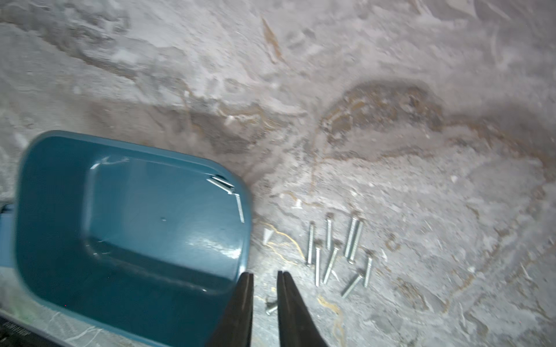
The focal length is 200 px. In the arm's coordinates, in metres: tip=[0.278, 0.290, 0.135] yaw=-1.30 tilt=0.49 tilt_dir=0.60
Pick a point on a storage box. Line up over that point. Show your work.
Storage box: at (135, 228)
Going straight down, the gripper lands at: (289, 220)
Error right in the picture ~ -0.193 m
Error up in the picture ~ -0.019 m
Picture right, in the arm's axes = (cos(yaw), sin(yaw)) = (cos(-1.30), sin(-1.30)) = (0.267, -0.964)
Picture up, in the arm's axes = (-sin(yaw), cos(yaw)) = (0.964, 0.267)
Move = error right * picture right + error up * picture up = -0.193 * (0.267, -0.964) + (-0.019) * (0.964, 0.267) = (-0.070, 0.181) m
Goal = tip + move = (0.278, 0.290) + (-0.070, 0.181) = (0.208, 0.471) m
Length of the move = sqrt((-0.070)**2 + 0.181**2) = 0.194 m
Already lined up (within 0.02 m)? 0.194 >= 0.02, so no
